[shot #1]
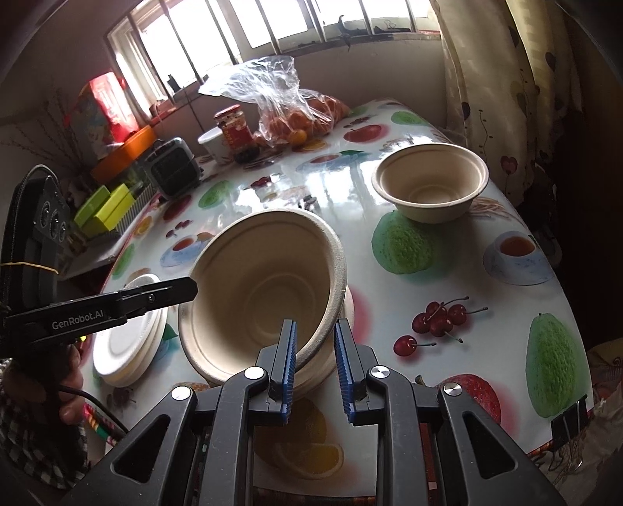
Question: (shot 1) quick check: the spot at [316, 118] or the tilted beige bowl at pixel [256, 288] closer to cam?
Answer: tilted beige bowl at pixel [256, 288]

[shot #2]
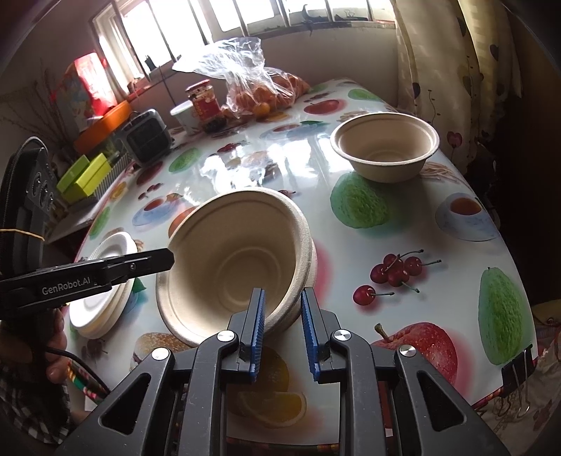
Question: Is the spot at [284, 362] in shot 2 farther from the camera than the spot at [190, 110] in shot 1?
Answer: no

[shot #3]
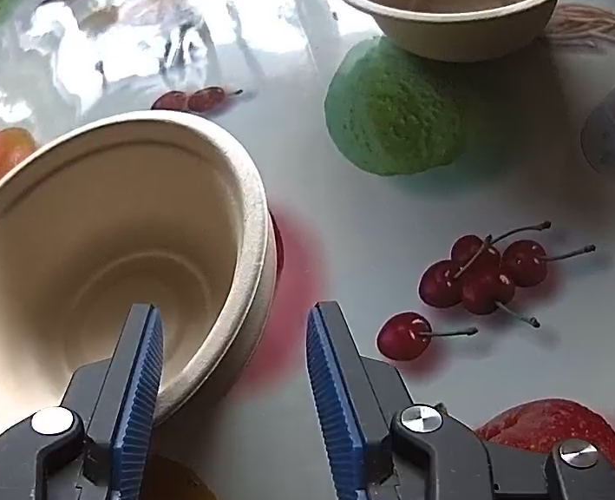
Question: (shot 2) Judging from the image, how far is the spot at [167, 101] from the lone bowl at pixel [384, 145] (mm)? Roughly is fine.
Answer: 807

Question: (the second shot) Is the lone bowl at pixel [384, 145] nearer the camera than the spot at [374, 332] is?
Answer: no

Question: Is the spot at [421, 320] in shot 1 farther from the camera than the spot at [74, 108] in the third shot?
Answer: no

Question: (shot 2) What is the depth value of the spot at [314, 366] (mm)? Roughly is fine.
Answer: 70

